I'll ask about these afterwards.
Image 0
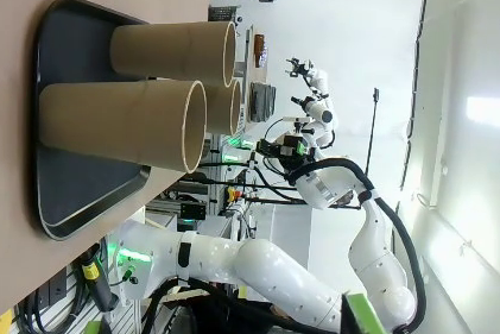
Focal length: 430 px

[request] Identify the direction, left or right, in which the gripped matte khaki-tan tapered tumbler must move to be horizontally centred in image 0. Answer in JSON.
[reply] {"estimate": "right"}
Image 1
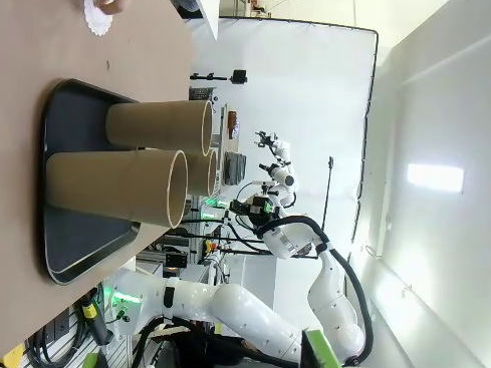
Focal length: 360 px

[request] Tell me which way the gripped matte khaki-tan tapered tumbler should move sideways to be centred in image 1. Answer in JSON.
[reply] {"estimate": "right"}
